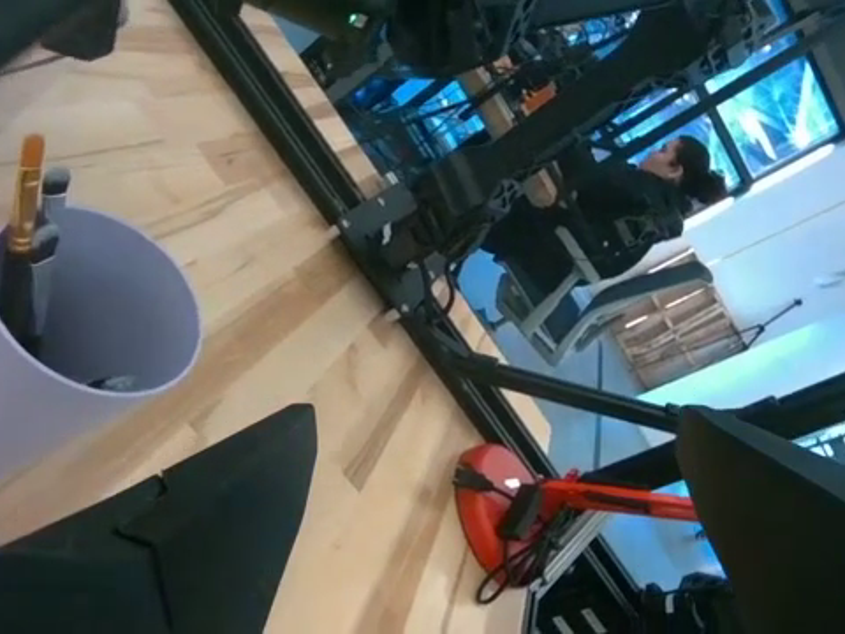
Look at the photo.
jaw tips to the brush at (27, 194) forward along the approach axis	8.7 centimeters
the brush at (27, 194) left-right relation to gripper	left
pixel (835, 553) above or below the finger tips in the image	below
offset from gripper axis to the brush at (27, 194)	left: 14.8 centimeters / up: 3.2 centimeters
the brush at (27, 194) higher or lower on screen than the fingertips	higher
